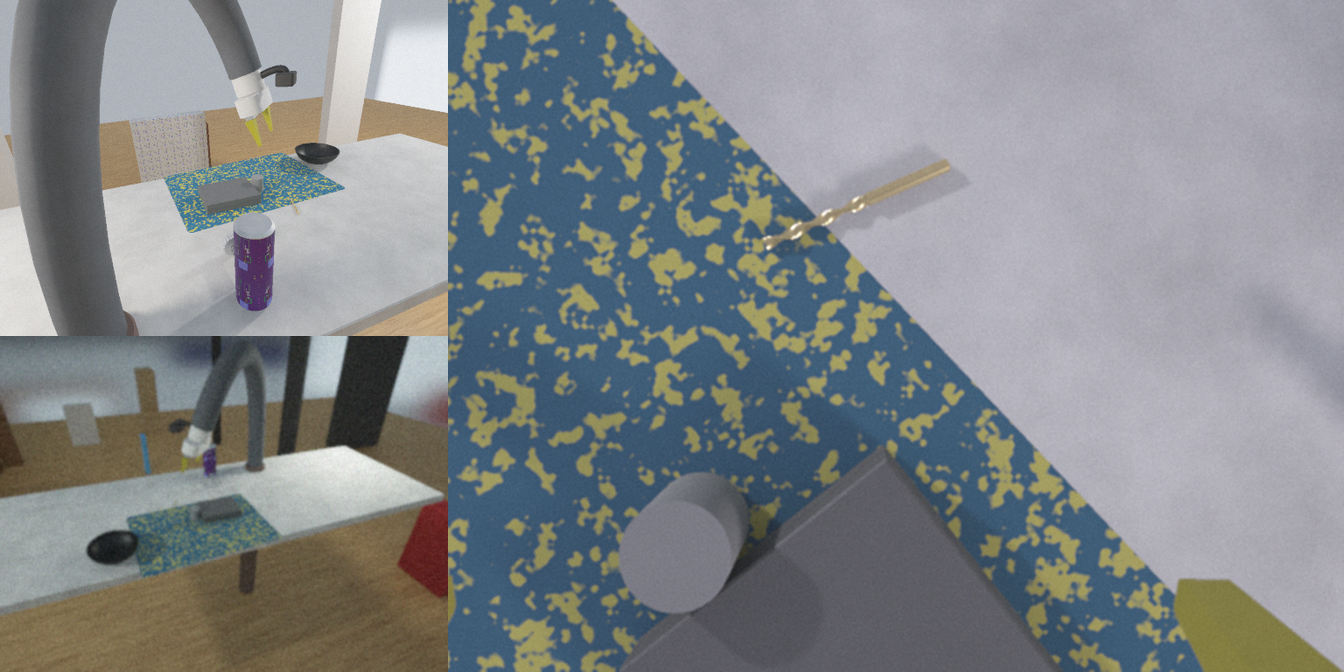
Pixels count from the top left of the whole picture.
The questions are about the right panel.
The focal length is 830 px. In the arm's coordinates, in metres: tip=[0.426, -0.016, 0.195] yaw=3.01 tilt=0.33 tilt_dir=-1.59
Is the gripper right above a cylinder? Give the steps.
Cylinder: at (685, 543)
Going straight down, the gripper lands at: (840, 422)
Offset right in the picture ~ -0.041 m
Offset up in the picture ~ -0.029 m
Picture right, in the arm's axes = (cos(yaw), sin(yaw)) = (cos(3.01), sin(3.01)) = (-0.991, 0.131)
Picture up, in the arm's axes = (-sin(yaw), cos(yaw)) = (-0.131, -0.991)
Move = offset right * picture right + offset up * picture up = -0.041 * (-0.991, 0.131) + (-0.029) * (-0.131, -0.991) = (0.044, 0.023) m
Target = tip + move = (0.426, -0.016) + (0.044, 0.023) = (0.470, 0.007) m
Length of the move = sqrt(0.044**2 + 0.023**2) = 0.050 m
Lined up (within 0.02 m)? 0.050 >= 0.02, so no
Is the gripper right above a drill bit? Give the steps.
Drill bit: at (864, 202)
Going straight down, the gripper lands at: (840, 422)
Offset right in the picture ~ 0.007 m
Offset up in the picture ~ 0.071 m
Picture right, in the arm's axes = (cos(yaw), sin(yaw)) = (cos(3.01), sin(3.01)) = (-0.991, 0.131)
Picture up, in the arm's axes = (-sin(yaw), cos(yaw)) = (-0.131, -0.991)
Move = offset right * picture right + offset up * picture up = 0.007 * (-0.991, 0.131) + 0.071 * (-0.131, -0.991) = (-0.016, -0.069) m
Target = tip + move = (0.426, -0.016) + (-0.016, -0.069) = (0.410, -0.085) m
Length of the move = sqrt((-0.016)**2 + (-0.069)**2) = 0.071 m
Lined up (within 0.02 m)? 0.071 >= 0.02, so no
